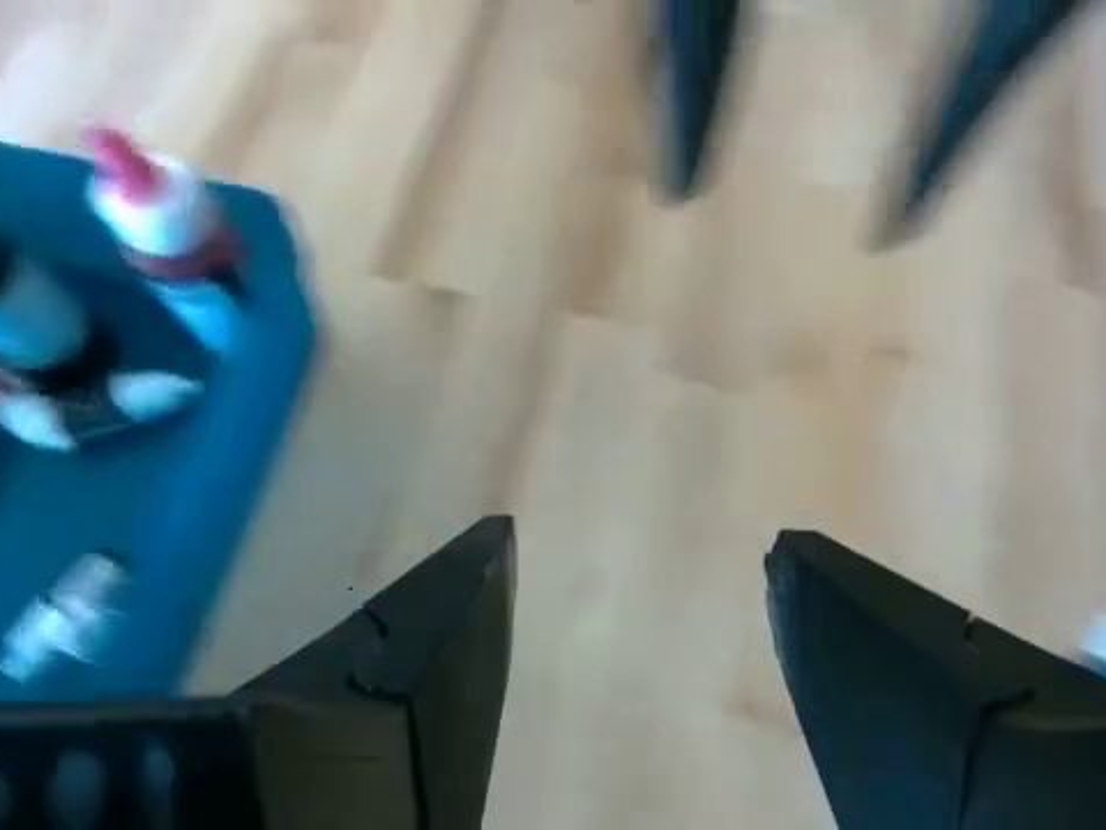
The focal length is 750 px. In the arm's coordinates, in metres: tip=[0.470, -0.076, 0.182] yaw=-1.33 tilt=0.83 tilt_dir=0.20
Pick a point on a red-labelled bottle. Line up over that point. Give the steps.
Red-labelled bottle: pixel (155, 206)
Spot straight below the gripper: (591, 699)
Gap right in the image ≈ -0.130 m
Gap up in the image ≈ 0.118 m
Image right, in the arm's axes = (cos(yaw), sin(yaw)) = (cos(-1.33), sin(-1.33)) = (0.238, -0.971)
Image up, in the arm's axes = (-sin(yaw), cos(yaw)) = (0.971, 0.238)
Move = gap right × image right + gap up × image up = -0.130 × (0.238, -0.971) + 0.118 × (0.971, 0.238) = (0.084, 0.154) m
New position = tip + move = (0.470, -0.076) + (0.084, 0.154) = (0.554, 0.078) m
Length of the move = √(0.084² + 0.154²) = 0.175 m
Lined up to begin with (within 0.02 m)? 0.175 ≥ 0.02, so no
